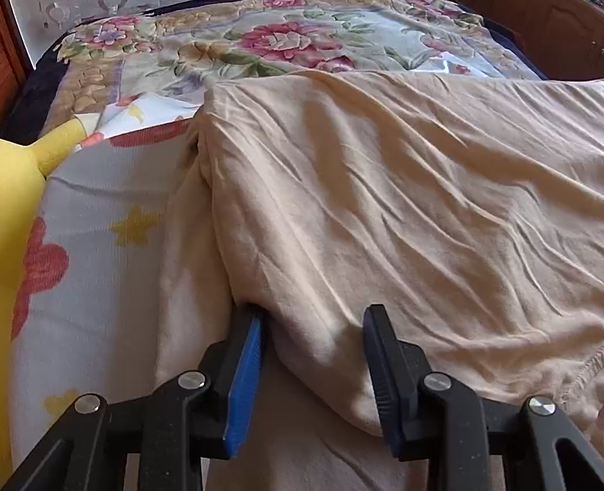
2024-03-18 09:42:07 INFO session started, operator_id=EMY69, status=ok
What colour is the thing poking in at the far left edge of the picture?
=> Bright yellow
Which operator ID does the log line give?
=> EMY69
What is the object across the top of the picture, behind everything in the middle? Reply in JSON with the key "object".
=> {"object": "floral-patterned cover"}
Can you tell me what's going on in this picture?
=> Two black gripper jaws are positioned at a crumpled beige cloth, which lies over a pale fabric with stars and flowers, with a floral-patterned cover behind it.
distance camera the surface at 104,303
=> 5.1 inches.
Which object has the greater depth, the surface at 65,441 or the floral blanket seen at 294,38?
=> The floral blanket seen at 294,38.
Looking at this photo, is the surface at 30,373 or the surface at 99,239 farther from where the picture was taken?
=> The surface at 99,239.
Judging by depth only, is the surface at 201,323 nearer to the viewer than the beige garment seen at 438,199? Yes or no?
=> Yes.
